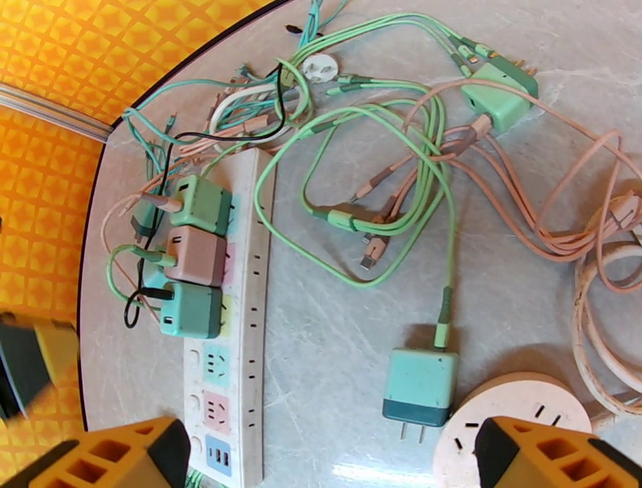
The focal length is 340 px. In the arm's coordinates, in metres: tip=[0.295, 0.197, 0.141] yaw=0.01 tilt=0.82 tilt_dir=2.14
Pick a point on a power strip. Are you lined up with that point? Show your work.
Power strip: at (224, 367)
Going straight down, the gripper lands at: (428, 377)
Gap right in the picture: about -0.161 m
Gap up in the picture: about -0.003 m
Picture right, in the arm's axes = (cos(yaw), sin(yaw)) = (cos(0.01), sin(0.01)) = (1.000, 0.010)
Picture up, in the arm's axes = (-sin(yaw), cos(yaw)) = (-0.010, 1.000)
Move = gap right * picture right + gap up * picture up = -0.161 * (1.000, 0.010) + (-0.003) * (-0.010, 1.000) = (-0.161, -0.005) m
Goal = tip + move = (0.295, 0.197) + (-0.161, -0.005) = (0.134, 0.192) m
Length of the move = sqrt((-0.161)^2 + (-0.005)^2) = 0.161 m
Lined up (within 0.02 m)? 0.161 >= 0.02, so no
